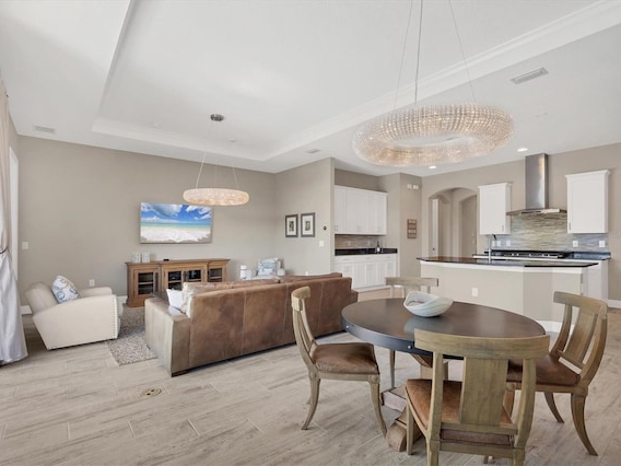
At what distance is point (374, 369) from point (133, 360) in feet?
8.25

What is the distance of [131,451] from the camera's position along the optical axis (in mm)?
1895

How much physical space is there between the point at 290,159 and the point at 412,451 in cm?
558

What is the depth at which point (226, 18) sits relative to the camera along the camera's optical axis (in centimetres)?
271

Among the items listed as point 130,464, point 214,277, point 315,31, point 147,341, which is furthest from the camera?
point 214,277

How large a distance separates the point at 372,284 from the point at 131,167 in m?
5.53

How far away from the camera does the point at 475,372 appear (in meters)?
1.36

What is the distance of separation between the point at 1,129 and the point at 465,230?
34.6ft

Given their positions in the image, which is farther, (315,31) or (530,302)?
(530,302)

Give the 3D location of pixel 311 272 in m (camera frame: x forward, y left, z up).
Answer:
(6.97, -0.01, -0.86)

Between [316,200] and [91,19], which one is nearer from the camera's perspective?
[91,19]

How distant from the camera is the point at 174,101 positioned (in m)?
4.32

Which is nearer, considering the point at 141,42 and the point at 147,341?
the point at 141,42

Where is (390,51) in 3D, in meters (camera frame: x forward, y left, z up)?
(3.21, -0.78, 1.77)

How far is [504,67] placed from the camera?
3.17 metres

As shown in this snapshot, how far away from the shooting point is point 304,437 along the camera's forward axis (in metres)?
2.06

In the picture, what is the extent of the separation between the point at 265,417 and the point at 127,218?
16.8 feet

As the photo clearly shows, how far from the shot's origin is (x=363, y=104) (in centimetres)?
443

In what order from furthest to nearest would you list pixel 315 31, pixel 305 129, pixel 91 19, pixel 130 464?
1. pixel 305 129
2. pixel 315 31
3. pixel 91 19
4. pixel 130 464

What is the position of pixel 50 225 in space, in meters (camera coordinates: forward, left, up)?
(5.31, 4.33, 0.12)

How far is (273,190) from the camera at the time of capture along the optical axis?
8.04 metres

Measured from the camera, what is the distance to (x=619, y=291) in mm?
5749

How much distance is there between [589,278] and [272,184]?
20.6 ft
